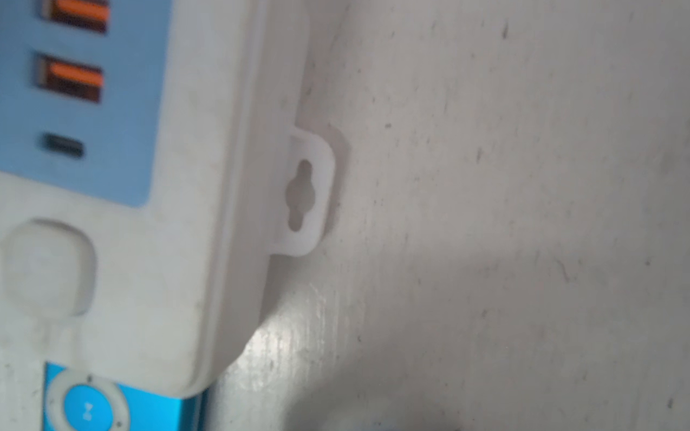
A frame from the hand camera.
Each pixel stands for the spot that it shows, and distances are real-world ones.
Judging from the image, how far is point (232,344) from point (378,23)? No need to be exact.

~0.08 m

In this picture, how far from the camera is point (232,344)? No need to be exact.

~0.08 m

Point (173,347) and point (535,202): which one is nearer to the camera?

point (173,347)

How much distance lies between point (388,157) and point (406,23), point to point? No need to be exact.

~0.03 m

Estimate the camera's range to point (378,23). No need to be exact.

~0.09 m

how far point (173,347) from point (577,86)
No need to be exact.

~0.10 m

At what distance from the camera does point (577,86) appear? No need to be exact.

~0.09 m

